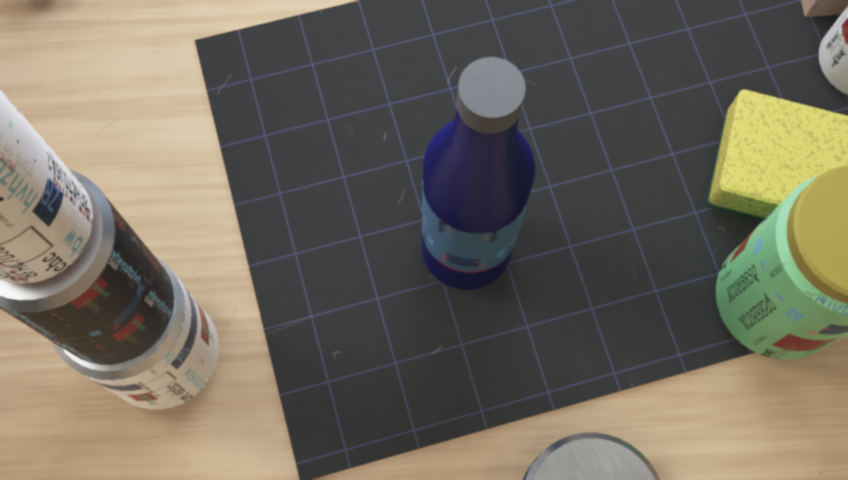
Operator: what depth is the bottle near x=477, y=179 at
Robot: 50.6cm.
Operator: So how far away from us is the surface at x=149, y=85 in this picture?
Robot: 70.9cm.
Operator: quick q: the surface at x=89, y=320 farther from cam than the surface at x=769, y=351?
Robot: No.
Operator: Report the point-to-point distance between the surface at x=89, y=320 and the bottle near x=477, y=179.
Robot: 19.6cm.
Operator: Looking at this photo, what's the depth of the surface at x=399, y=220?
Robot: 67.6cm.
Operator: Camera distance of the surface at x=39, y=179?
Robot: 36.7cm.
